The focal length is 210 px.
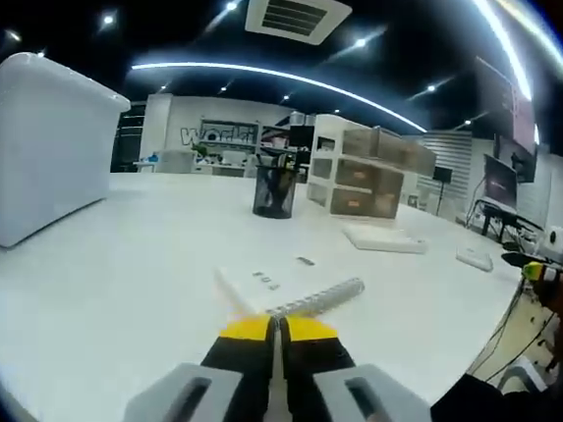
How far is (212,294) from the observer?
150 millimetres

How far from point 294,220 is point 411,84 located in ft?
13.208

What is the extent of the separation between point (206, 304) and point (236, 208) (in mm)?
305

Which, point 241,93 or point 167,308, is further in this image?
point 241,93

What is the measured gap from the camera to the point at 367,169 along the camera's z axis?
0.456 meters

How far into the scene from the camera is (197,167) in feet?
8.338

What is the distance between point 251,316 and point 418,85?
13.997 feet

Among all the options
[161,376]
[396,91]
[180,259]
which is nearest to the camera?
[161,376]

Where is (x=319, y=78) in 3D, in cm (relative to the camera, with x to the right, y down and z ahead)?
(74.8, -258.0, 336.2)

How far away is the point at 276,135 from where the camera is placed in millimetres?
5101

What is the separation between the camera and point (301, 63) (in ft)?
9.611

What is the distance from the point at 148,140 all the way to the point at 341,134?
5352mm

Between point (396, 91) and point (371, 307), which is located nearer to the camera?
point (371, 307)

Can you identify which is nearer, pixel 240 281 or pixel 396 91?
pixel 240 281

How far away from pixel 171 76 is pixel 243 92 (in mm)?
1863

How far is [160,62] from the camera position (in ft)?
8.378

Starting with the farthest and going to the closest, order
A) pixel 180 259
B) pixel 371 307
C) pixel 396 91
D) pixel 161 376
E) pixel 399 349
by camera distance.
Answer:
pixel 396 91 → pixel 180 259 → pixel 371 307 → pixel 399 349 → pixel 161 376

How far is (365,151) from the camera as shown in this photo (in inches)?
14.35

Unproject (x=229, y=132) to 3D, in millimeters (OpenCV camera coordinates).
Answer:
(-1320, -2000, 4910)

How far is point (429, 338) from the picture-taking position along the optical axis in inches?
4.31

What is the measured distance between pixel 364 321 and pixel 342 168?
359mm

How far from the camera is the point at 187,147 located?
4711 millimetres

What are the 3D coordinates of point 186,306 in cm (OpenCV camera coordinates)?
(-7.0, 7.1, 13.0)
